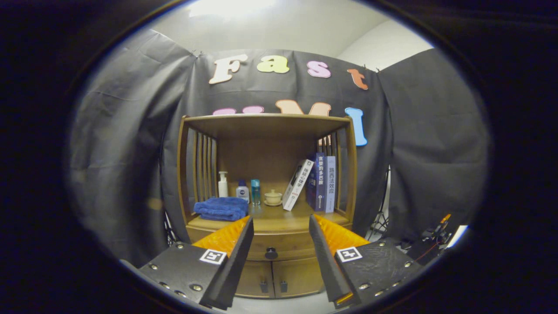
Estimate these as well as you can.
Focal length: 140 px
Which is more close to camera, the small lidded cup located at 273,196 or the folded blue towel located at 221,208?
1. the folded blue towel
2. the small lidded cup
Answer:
1
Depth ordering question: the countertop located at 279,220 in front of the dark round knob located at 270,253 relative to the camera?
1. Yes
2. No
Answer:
2
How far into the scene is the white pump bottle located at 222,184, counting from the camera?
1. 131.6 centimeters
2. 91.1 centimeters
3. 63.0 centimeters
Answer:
3
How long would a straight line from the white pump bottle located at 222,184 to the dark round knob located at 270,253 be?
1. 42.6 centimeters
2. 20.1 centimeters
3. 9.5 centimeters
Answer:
1
